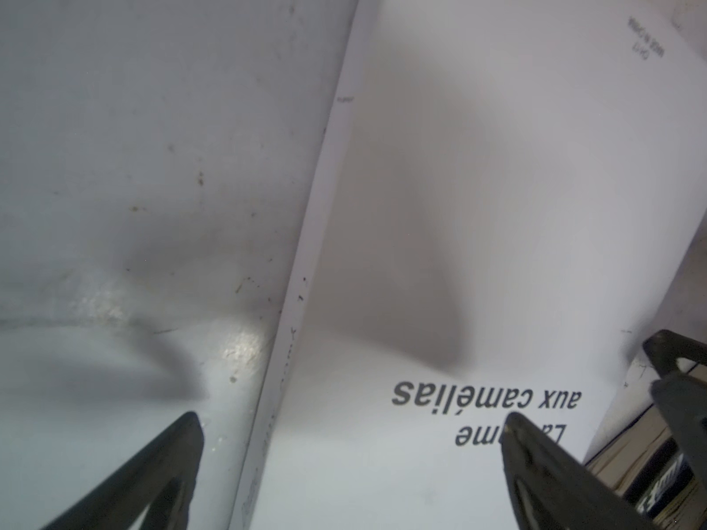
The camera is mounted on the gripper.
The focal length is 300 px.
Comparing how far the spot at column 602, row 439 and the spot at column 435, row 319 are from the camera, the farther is the spot at column 602, row 439.
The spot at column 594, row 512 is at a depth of 6.2 centimetres.
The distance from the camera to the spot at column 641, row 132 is 10.7 centimetres.
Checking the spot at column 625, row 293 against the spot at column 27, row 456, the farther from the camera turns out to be the spot at column 625, row 293.
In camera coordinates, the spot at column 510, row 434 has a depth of 9.3 centimetres.
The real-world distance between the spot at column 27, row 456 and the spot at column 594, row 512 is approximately 15.5 centimetres.
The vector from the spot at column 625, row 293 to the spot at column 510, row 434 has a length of 9.1 centimetres.
